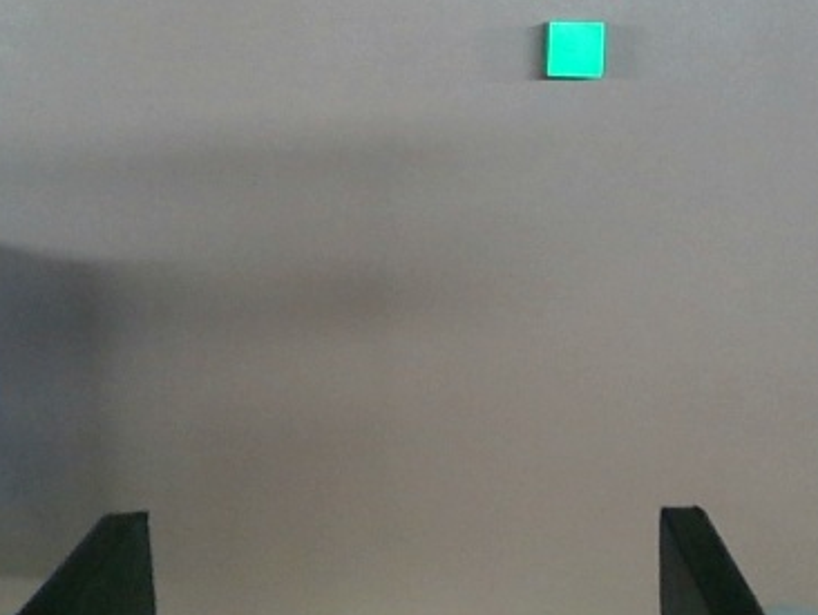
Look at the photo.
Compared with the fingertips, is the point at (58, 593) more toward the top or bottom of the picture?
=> bottom
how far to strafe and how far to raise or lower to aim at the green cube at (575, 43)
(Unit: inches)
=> right: 3.4 in and up: 4.7 in
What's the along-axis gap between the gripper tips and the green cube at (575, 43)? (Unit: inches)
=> 16.1 in
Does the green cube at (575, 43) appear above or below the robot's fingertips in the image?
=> above
